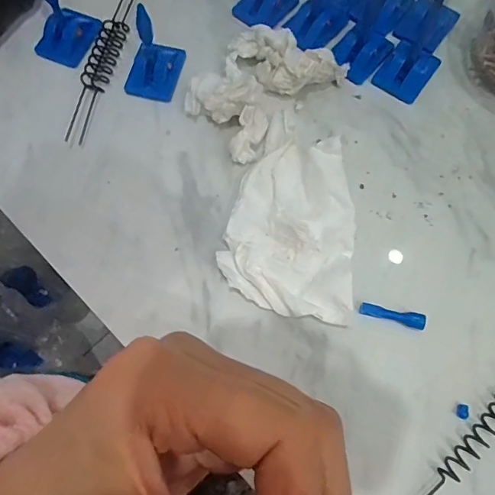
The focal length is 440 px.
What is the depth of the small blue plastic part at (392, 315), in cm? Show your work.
Edges: (359, 307), (425, 323)
Real size ≈ 4.1 cm
Size in pixels = √((425 - 359)² + (323 - 307)²) = 68 px
Distance from the camera = focal length · real size / size in pixels = 440 · 4.1 / 68 = 26.5 cm
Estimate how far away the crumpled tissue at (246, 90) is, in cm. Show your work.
Edges: (333, 54), (231, 156)
Real size ≈ 9.7 cm
Size in pixels = √((333 - 231)² + (156 - 54)²) = 144 px
Distance from the camera = focal length · real size / size in pixels = 440 · 9.7 / 144 = 29.6 cm
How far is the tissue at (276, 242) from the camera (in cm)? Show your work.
Edges: (288, 142), (287, 316)
Real size ≈ 10.8 cm
Size in pixels = √((288 - 287)² + (316 - 142)²) = 174 px
Distance from the camera = focal length · real size / size in pixels = 440 · 10.8 / 174 = 27.3 cm
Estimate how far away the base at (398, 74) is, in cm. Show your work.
Edges: (423, 51), (392, 96)
Real size ≈ 3.9 cm
Size in pixels = √((423 - 392)² + (96 - 51)²) = 55 px
Distance from the camera = focal length · real size / size in pixels = 440 · 3.9 / 55 = 31.2 cm
